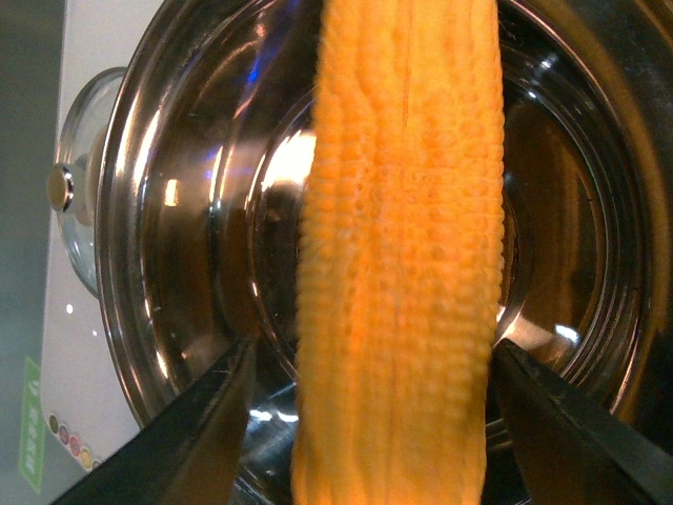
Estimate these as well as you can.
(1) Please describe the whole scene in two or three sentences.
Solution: An ear of corn, bright orange-yellow in colour, is positioned between two blurred dark gripper fingers over a round, reflective metal vessel. To the left, a transparent lid with a metallic knob is partly visible on a pale surface. A green label with white markings and a row of small coloured circles appear towards the lower left.
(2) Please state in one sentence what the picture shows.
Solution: The picture shows an orange-yellow ear of corn held between two dark gripper fingers above a shiny metal pot or bowl.
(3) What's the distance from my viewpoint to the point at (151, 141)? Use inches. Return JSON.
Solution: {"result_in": 8}
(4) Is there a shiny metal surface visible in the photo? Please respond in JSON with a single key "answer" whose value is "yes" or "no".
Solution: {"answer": "yes"}
